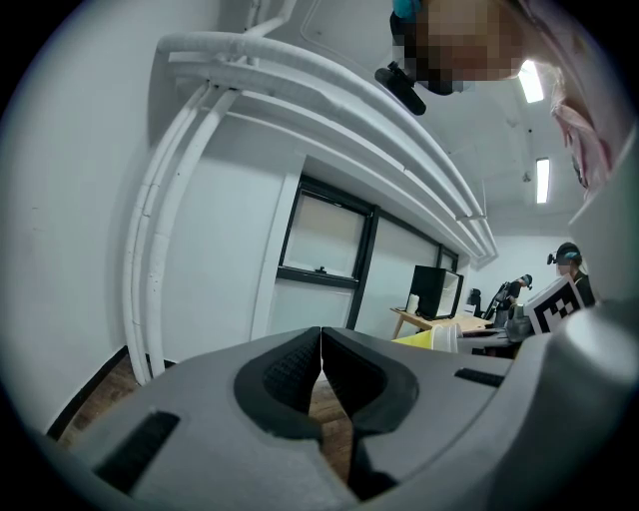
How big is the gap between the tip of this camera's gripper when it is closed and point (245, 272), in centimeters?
89.8

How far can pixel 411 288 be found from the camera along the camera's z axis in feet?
4.609

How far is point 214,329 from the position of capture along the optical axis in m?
0.809

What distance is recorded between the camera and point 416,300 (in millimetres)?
1235

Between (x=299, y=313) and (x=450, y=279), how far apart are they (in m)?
1.504

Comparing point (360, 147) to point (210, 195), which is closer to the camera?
point (210, 195)

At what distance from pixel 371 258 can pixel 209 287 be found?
4.945 feet

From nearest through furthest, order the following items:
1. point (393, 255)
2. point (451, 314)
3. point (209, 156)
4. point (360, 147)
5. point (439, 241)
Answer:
point (209, 156) < point (360, 147) < point (451, 314) < point (393, 255) < point (439, 241)

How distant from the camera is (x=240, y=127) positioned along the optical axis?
794 millimetres

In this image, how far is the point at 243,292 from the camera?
2.883 feet

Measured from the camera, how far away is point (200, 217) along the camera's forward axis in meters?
0.756

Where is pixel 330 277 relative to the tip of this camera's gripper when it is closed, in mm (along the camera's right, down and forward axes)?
(114, 174, 1302)

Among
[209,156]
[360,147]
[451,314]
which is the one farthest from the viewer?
[451,314]

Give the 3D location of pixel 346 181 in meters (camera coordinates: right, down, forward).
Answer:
(0.252, -0.637, 1.232)

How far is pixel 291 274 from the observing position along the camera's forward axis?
1.263 metres

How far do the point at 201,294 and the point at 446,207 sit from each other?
2.504 metres

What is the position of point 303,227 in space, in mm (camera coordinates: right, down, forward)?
(-135, -242, 1334)

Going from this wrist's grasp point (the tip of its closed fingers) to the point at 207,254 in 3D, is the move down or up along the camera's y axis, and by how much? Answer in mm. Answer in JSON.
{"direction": "up", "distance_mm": 53}

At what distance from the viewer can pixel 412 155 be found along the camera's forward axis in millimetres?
922

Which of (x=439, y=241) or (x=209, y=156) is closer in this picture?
(x=209, y=156)

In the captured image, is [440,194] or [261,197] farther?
[440,194]

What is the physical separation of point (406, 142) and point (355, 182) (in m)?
0.515

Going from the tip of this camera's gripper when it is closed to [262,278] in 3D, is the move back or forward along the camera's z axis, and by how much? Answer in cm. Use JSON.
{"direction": "forward", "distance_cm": 80.8}

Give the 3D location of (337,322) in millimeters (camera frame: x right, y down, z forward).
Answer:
(210, 730, 1507)

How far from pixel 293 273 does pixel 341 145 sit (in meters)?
1.156

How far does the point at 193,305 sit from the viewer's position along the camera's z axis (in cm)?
75.6

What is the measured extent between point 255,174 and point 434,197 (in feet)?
5.844
